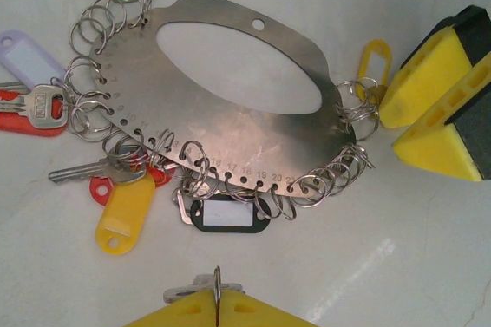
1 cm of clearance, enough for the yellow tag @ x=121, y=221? no
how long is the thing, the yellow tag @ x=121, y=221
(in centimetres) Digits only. 4.0
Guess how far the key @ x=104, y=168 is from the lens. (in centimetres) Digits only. 18.6
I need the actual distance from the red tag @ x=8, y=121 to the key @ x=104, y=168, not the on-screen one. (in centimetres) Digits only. 5.7
